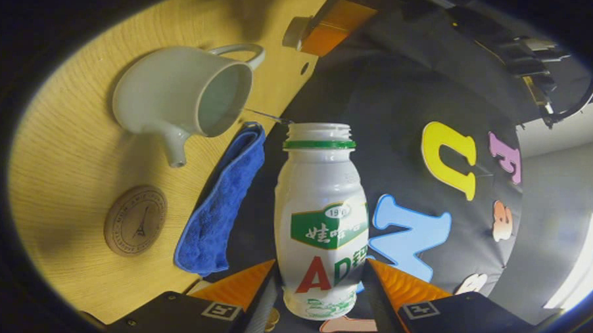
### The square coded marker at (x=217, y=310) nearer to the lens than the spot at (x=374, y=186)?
yes

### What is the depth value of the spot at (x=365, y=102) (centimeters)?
49.4 centimeters.

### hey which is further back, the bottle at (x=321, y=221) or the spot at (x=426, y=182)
The spot at (x=426, y=182) lies farther out.

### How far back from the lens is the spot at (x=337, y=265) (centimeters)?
9.9 centimeters, roughly.

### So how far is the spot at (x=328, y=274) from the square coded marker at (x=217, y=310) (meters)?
Close to 0.069 meters.

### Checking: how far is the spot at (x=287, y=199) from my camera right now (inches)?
Looks like 4.1 inches.

